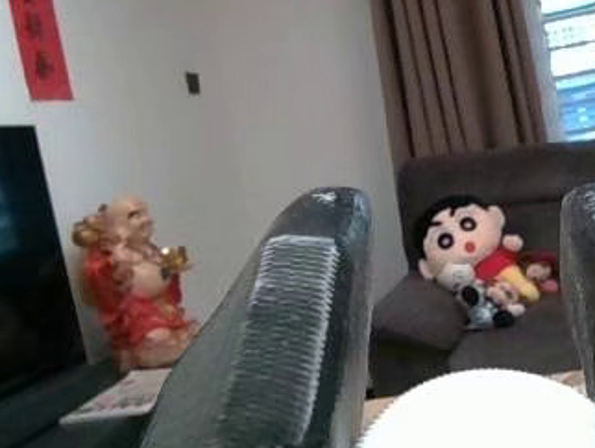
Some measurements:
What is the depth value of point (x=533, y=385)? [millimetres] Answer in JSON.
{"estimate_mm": 68}
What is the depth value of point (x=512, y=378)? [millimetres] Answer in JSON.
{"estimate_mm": 68}
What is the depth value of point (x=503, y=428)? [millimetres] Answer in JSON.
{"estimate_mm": 65}
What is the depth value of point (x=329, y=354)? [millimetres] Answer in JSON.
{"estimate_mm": 64}
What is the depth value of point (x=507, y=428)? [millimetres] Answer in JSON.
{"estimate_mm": 65}
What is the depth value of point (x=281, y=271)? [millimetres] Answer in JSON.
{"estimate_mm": 70}
